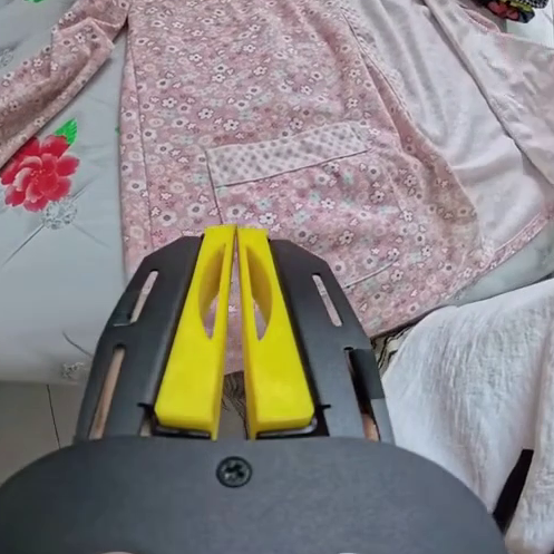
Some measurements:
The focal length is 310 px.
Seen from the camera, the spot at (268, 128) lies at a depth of 25 cm.
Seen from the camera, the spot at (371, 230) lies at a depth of 25 cm.
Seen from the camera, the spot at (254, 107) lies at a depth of 25 cm.
